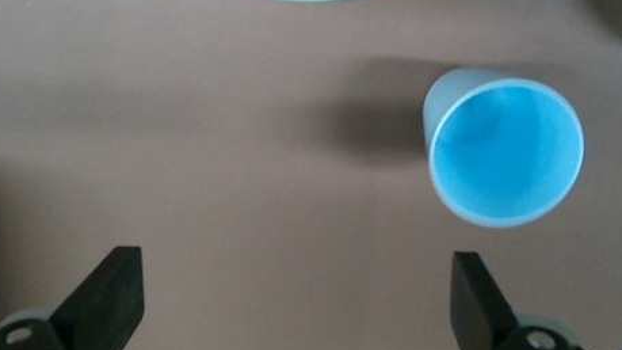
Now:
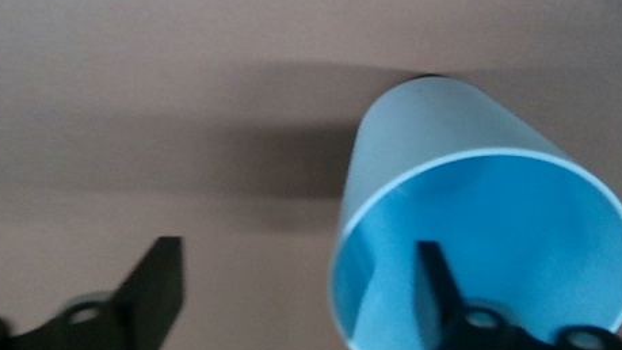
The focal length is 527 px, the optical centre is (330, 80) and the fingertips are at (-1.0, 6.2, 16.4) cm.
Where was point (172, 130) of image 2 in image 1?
[316, 97]
